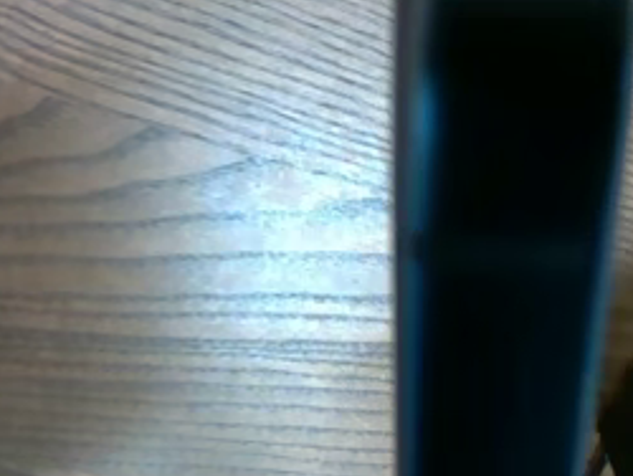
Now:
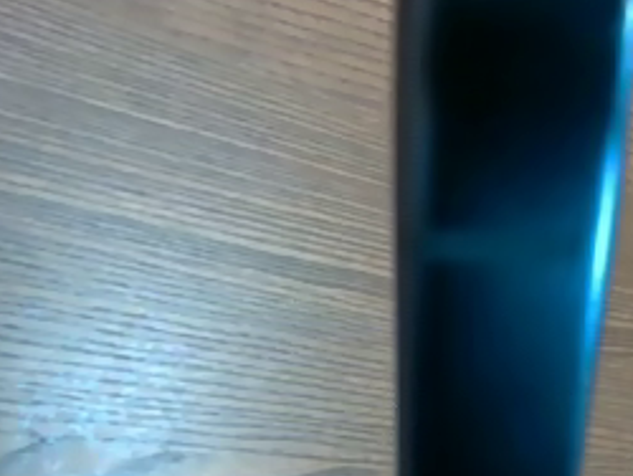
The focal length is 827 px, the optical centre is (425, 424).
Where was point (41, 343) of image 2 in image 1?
[262, 48]
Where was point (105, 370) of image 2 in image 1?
[324, 92]
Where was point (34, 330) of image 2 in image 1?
[256, 32]
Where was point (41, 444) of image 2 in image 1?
[248, 163]
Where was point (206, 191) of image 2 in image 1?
out of view
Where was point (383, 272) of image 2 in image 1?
out of view
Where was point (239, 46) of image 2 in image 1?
out of view
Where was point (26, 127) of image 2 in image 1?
out of view
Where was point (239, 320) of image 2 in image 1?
hidden
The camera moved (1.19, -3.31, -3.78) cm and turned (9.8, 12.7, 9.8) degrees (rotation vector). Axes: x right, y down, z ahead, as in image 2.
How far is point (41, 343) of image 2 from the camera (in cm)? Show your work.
In image 1: (262, 48)
Lens distortion: small
Corrected for the turn = (262, 48) rotated by (-9.8, -12.7, -9.8) degrees = (23, 235)
Parallax in y = 235 - 343 = -108 px
Pixels from centre = 235 - 424 = -189 px
Depth = (focal length × move down - pixels from centre × move ahead) / parallax = (827 × (-3.31) - (-189) × (-3.78)) / (-108) = (-2737.37 - 714.42) / (-108) = -3451.79 / (-108) = 32.0 cm
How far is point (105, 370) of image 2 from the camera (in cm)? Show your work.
In image 1: (324, 92)
Lens distortion: small
Corrected for the turn = (324, 92) rotated by (-9.8, -12.7, -9.8) degrees = (95, 270)
Parallax in y = 270 - 370 = -100 px
Pixels from centre = 270 - 424 = -154 px
Depth = (focal length × move down - pixels from centre × move ahead) / parallax = (827 × (-3.31) - (-154) × (-3.78)) / (-100) = (-2737.37 - 582.12) / (-100) = -3319.49 / (-100) = 33.2 cm
